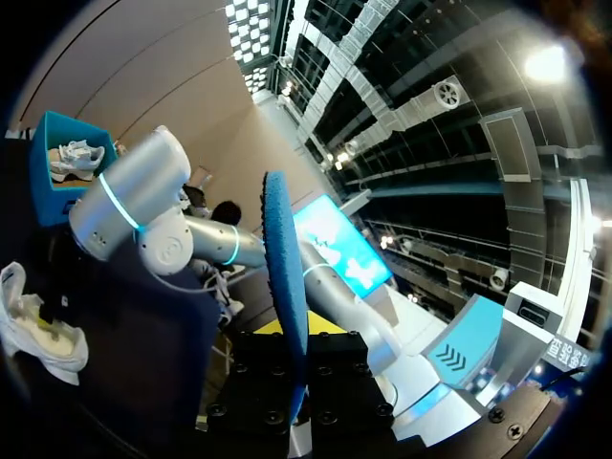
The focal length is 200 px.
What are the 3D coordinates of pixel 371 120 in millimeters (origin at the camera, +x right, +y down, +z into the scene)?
(1853, -3146, 4714)

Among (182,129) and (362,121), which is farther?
(362,121)

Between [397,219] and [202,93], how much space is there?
281.05 inches

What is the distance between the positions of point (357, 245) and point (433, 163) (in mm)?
4277

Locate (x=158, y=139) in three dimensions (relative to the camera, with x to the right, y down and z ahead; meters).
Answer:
(-0.184, -0.120, 0.185)

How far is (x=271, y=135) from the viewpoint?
2.25 meters

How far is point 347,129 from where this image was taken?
5.87 m

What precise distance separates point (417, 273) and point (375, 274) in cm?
676.5

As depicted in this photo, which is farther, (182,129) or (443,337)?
(182,129)

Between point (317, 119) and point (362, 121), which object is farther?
point (317, 119)

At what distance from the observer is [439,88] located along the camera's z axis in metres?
2.25

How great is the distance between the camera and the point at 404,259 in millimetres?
7694

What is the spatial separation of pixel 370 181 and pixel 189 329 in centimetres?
752.7

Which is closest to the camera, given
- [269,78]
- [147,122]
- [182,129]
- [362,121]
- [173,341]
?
[173,341]

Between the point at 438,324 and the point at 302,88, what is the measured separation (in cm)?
755.4

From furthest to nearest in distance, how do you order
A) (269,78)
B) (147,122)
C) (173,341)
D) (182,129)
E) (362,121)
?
(269,78) → (362,121) → (182,129) → (147,122) → (173,341)

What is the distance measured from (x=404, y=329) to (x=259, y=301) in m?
2.25

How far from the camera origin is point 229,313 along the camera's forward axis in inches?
55.81

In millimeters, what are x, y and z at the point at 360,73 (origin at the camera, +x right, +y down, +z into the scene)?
(1232, -3552, 3286)

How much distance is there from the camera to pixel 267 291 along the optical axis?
2.12m

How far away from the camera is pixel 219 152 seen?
2.18m

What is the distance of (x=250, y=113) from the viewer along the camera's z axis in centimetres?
220.7

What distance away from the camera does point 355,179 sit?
775.3 cm
